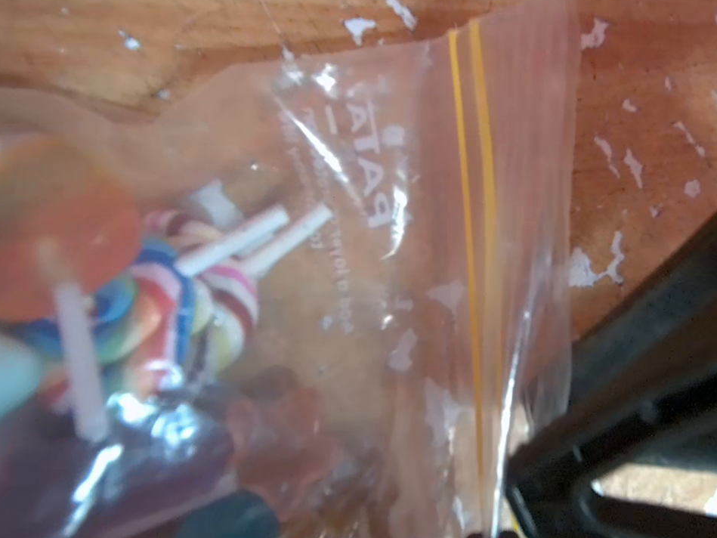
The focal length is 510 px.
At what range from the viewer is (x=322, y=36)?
113mm

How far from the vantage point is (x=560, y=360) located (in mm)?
111

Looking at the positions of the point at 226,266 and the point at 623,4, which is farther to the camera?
the point at 623,4

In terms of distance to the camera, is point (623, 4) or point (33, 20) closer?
point (33, 20)

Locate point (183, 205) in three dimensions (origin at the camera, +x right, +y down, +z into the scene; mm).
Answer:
(-30, -11, 104)

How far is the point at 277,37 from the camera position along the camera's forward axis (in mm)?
111

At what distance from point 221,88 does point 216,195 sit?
2.0 cm

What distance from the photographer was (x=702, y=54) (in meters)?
0.134

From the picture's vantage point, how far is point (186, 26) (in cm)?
10.8

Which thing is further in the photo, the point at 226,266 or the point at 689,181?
the point at 689,181

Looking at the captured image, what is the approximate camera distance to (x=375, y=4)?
0.379 ft

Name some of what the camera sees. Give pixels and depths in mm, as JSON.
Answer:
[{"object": "bag", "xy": [371, 271], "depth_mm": 109}]

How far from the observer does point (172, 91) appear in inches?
4.20

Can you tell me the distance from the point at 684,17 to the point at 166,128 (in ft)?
0.462

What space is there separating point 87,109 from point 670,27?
0.145m

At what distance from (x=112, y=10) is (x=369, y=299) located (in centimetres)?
6.8

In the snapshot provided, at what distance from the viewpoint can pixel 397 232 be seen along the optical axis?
0.362 ft

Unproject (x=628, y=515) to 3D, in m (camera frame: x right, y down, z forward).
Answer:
(0.049, 0.042, 0.083)
